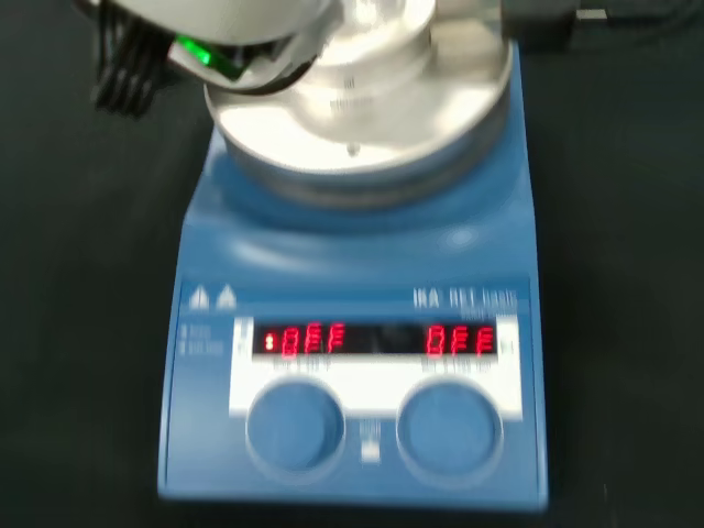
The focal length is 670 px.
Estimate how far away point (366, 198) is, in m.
0.305
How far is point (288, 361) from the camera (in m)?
0.289
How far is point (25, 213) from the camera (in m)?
0.399
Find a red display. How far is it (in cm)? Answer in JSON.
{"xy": [438, 340], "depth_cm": 28.4}
